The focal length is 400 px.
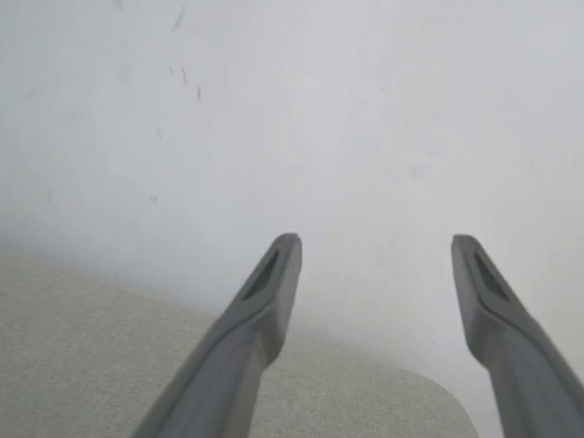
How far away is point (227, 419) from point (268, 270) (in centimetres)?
3.5

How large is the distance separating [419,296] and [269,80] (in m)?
0.341

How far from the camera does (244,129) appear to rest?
0.462 meters

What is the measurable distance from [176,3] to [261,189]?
0.212m

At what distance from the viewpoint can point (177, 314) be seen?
0.463m

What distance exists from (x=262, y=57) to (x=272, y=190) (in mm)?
153

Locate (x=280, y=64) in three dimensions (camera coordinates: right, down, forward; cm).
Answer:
(-1.3, -16.2, 42.0)

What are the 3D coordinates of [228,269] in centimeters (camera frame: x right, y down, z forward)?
(-8.2, 6.6, 56.0)

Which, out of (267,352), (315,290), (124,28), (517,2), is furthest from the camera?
(315,290)

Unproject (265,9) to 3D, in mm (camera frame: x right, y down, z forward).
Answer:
(-27, -209, 397)

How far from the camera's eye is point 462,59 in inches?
15.06

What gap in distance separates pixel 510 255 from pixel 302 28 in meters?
0.377

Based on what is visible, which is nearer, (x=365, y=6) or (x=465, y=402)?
(x=365, y=6)

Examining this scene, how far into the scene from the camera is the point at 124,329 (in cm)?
42.3

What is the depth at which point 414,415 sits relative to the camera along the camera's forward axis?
425 millimetres

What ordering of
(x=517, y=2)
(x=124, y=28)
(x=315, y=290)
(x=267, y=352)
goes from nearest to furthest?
(x=267, y=352)
(x=517, y=2)
(x=124, y=28)
(x=315, y=290)

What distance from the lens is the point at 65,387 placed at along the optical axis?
1.154ft

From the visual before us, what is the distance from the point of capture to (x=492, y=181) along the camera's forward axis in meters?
0.440

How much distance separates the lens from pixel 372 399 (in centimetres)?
42.5

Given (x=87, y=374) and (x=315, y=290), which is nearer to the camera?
(x=87, y=374)

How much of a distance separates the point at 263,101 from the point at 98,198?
0.244m

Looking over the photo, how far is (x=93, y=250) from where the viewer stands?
0.578 m

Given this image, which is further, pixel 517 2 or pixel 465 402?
pixel 465 402
